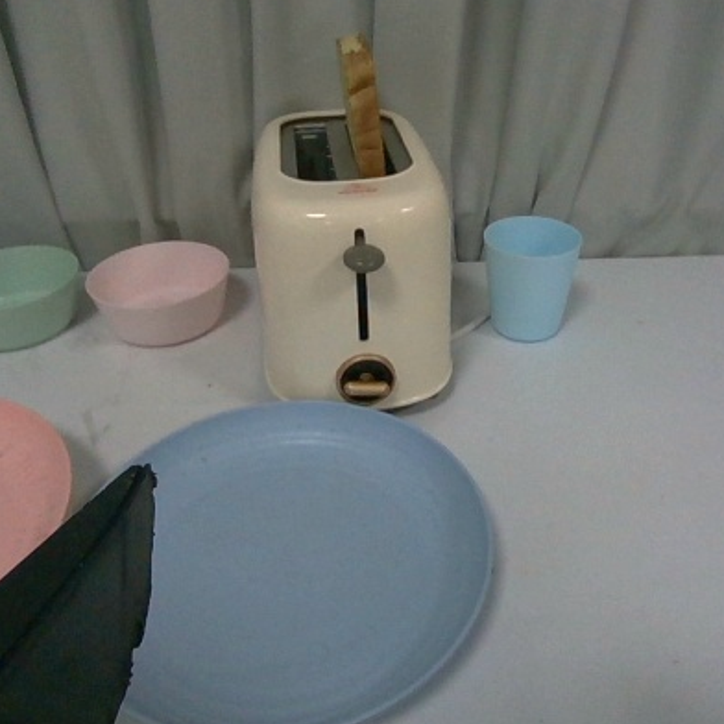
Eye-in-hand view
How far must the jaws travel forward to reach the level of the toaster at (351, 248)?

31.5 centimeters

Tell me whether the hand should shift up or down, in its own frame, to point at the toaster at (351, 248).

down

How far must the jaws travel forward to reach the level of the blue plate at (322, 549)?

21.2 centimeters

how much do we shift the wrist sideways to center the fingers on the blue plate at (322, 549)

3.3 centimeters to the left

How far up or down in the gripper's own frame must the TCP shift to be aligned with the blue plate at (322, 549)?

25.5 centimeters down

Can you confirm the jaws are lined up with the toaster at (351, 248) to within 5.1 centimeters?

no

